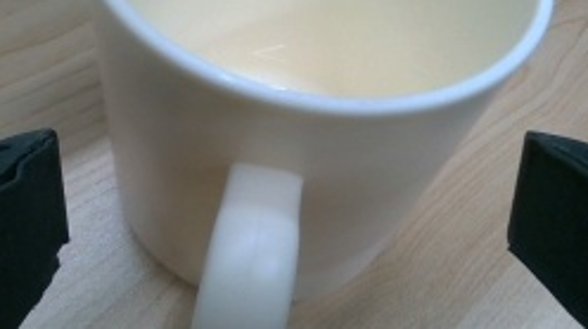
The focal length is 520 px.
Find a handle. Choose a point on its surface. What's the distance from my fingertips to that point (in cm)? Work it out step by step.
Where the fingertips would meet: pixel (278, 157), depth: about 11.4 cm
Handle: pixel (243, 289), depth: about 6.7 cm
Ahead = object depth - fingertip depth = 6.7 - 11.4 = -4.7 cm
Right of the fingertips: about -0.9 cm
Down from the fingertips: about 1.4 cm
Total distance = sqrt(ahead^2 + right^2 + down^2) = sqrt((-4.7)^2 + (-0.9)^2 + 1.4^2) = 5.0 cm
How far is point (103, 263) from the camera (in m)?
0.144
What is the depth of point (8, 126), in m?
0.166
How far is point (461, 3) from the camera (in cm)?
11.1
